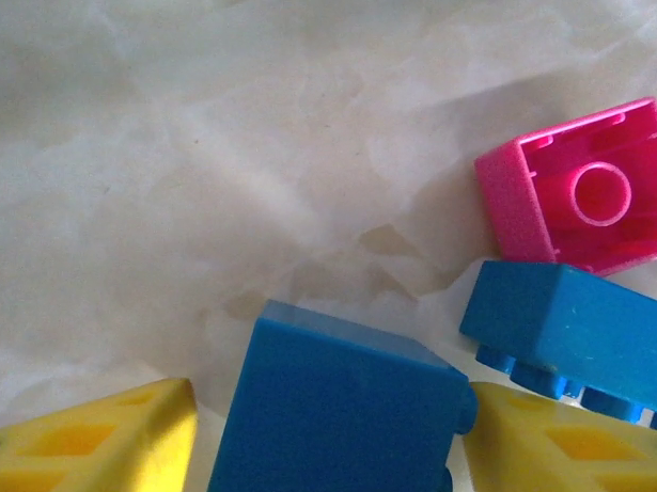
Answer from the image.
- What's nearer the camera in this picture, the blue brick seen at (343, 416) or point (380, 26)?
- Pretty sure it's the blue brick seen at (343, 416).
- I want to know how far point (223, 342) is from the blue brick seen at (343, 416). Give it in mm.
- roughly 41 mm
- How far away does the pink brick seen at (583, 193) sit from the point where this was shot? Give it in mm.
- Around 88 mm.
- Of the two, point (653, 409) and point (547, 78), which one is farther back?
- The farther one is point (547, 78).
- Depth reading at point (44, 318)? Give it in mm.
- Its depth is about 97 mm.
